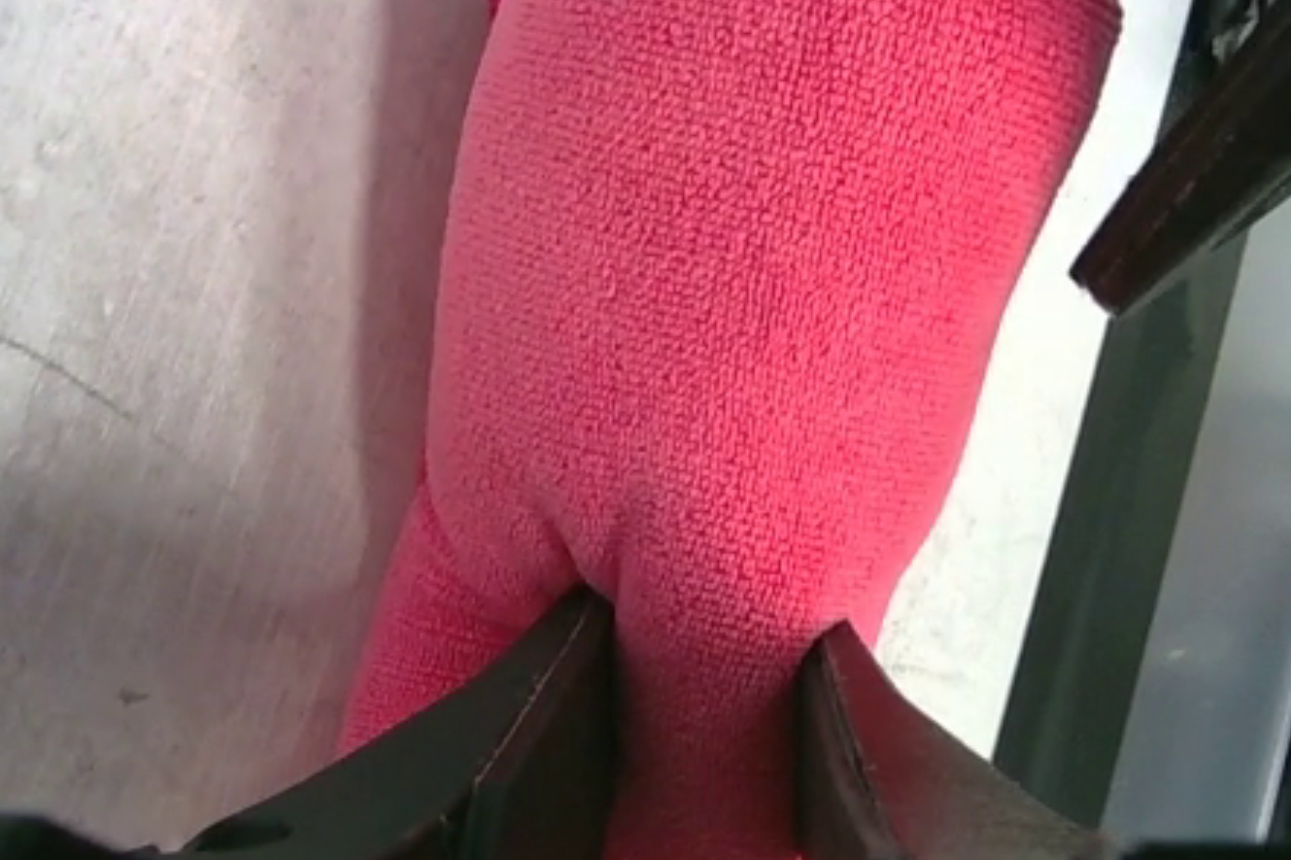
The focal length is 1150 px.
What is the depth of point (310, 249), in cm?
13.7
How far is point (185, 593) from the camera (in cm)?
13.1
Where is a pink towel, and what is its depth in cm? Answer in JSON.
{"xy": [785, 97], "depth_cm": 10.8}
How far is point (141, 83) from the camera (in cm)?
11.8
